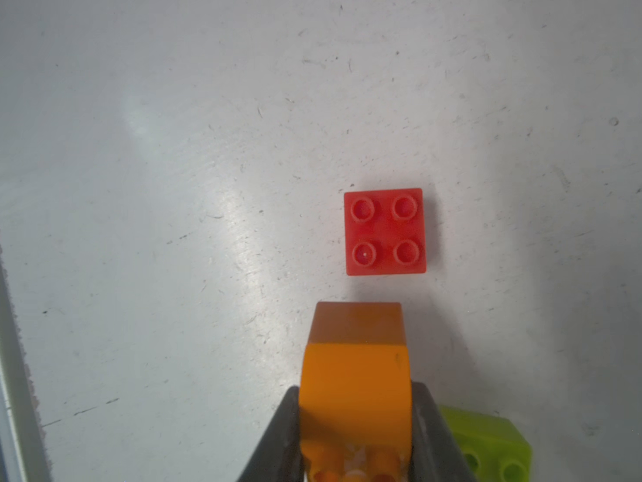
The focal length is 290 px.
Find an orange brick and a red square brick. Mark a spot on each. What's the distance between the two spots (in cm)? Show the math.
Orange brick: pixel (356, 389), depth: about 7.8 cm
Red square brick: pixel (385, 232), depth: about 11.4 cm
Difference in the image plane: about 4.1 cm
Depth difference = 11.4 - 7.8 = 3.6 cm
Distance = sqrt(difference in the image plane^2 + depth difference^2) = sqrt(4.1^2 + 3.6^2) = 5.5 cm
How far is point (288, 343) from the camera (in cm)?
13.2
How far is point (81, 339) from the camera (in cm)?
14.4
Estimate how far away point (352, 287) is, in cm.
13.1
